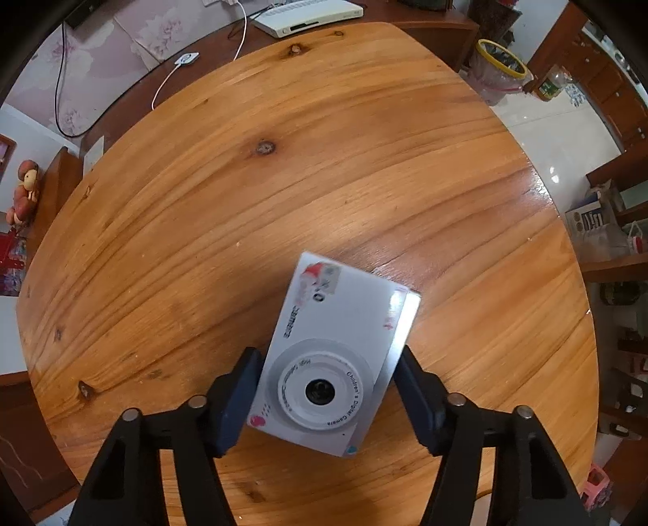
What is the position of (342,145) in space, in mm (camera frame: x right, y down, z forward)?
(8, -79, 126)

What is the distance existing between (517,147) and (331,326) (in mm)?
181

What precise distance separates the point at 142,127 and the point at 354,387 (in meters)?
0.248

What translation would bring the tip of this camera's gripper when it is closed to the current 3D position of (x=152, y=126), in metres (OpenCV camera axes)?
(-0.145, -0.167, 0.006)

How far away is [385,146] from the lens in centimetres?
12.4

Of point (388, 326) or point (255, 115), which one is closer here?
point (388, 326)

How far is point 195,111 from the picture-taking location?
13.3cm

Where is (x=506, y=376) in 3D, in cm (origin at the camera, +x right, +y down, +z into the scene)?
(10.6, 5.3, 11.3)

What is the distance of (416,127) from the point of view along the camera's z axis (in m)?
0.125

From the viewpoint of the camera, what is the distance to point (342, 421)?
0.305ft

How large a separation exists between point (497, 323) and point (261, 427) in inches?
5.26

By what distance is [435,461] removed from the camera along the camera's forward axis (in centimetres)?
11.2

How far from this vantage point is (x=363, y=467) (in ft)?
0.376

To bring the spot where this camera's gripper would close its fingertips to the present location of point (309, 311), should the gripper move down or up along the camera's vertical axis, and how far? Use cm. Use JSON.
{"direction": "up", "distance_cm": 2.6}

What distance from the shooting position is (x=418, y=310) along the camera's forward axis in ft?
0.389

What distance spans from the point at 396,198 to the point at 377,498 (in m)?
0.180

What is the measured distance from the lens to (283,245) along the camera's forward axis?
0.124 meters

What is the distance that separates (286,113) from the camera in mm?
129

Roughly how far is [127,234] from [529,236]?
0.876ft

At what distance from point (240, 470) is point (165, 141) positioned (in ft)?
0.764

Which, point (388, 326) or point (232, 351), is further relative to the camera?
point (232, 351)

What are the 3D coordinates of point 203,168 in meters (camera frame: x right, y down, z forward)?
(-0.077, -0.073, 0.129)

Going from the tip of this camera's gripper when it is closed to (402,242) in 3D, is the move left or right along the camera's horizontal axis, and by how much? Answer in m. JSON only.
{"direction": "right", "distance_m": 0.036}

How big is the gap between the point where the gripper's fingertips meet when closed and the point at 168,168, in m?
0.160

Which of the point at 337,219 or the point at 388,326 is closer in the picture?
the point at 388,326
